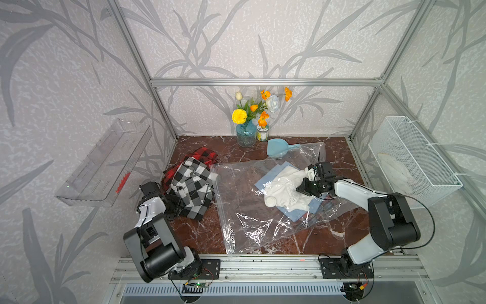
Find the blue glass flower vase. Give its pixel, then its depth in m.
(246, 138), 1.109 m
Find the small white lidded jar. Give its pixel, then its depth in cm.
(262, 135), 117.5 cm
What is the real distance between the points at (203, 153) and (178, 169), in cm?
23.6
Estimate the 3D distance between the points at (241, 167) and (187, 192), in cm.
31.8
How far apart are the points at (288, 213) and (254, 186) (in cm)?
22.3
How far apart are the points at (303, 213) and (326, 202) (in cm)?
13.8
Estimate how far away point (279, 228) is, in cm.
81.0
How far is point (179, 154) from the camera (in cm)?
114.3
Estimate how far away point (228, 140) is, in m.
1.221
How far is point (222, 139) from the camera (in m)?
1.229
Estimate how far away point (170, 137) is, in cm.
123.5
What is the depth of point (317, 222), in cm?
85.7
